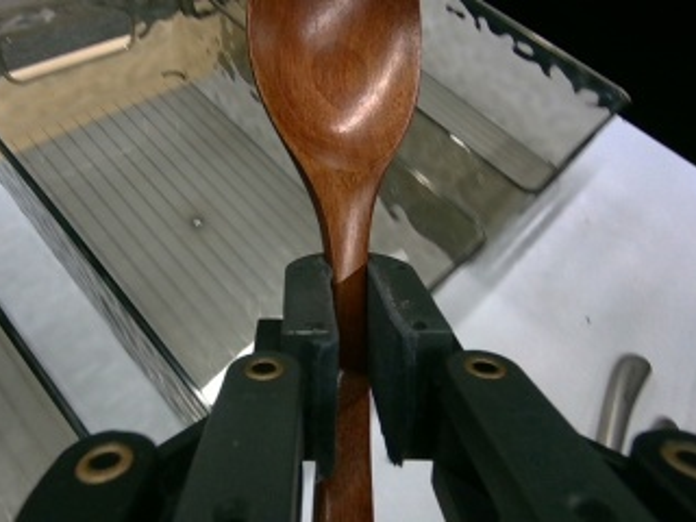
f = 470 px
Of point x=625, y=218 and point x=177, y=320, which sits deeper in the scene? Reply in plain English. In terms of distance to the camera, between point x=625, y=218 and point x=177, y=320 the larger belongs to point x=625, y=218.
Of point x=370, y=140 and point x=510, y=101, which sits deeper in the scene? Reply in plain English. In terms of distance to the camera, between point x=370, y=140 and point x=510, y=101 the larger belongs to point x=510, y=101.
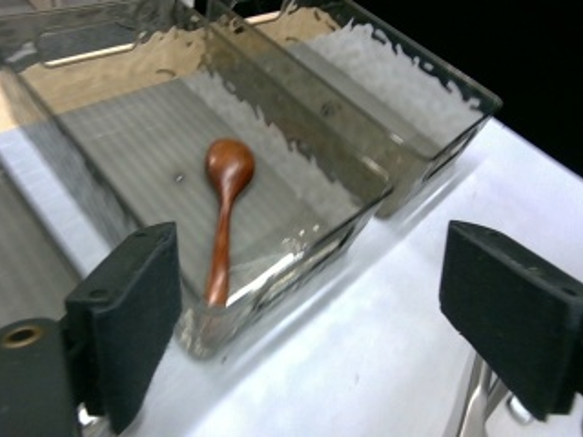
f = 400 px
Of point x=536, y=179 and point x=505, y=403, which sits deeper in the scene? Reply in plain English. In terms of distance to the camera, between point x=536, y=179 and point x=505, y=403 the larger belongs to point x=536, y=179.
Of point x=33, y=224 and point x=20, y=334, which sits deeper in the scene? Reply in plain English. In terms of distance to the camera, between point x=33, y=224 and point x=20, y=334 the larger belongs to point x=33, y=224.
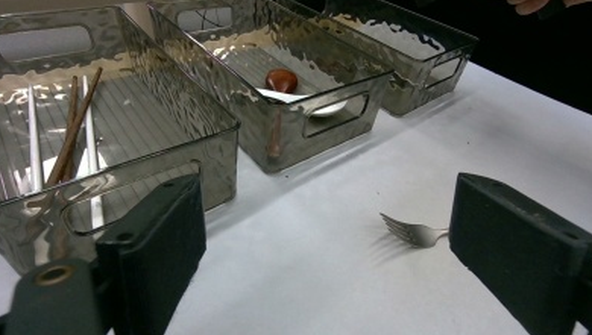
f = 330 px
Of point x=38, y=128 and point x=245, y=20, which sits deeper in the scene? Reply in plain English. In terms of distance to the camera, between point x=38, y=128 and point x=245, y=20 the larger belongs to point x=245, y=20.
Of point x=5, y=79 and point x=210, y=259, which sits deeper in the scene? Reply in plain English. In terms of distance to the camera, between point x=5, y=79 and point x=210, y=259 the larger belongs to point x=5, y=79.
